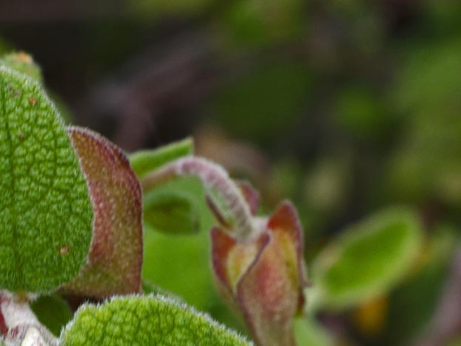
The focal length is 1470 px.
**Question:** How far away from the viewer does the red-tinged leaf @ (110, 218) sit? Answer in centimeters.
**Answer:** 14.4

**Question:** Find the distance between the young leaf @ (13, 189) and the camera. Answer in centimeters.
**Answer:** 13.6

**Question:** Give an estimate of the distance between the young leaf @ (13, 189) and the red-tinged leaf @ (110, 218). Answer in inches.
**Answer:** 0.5

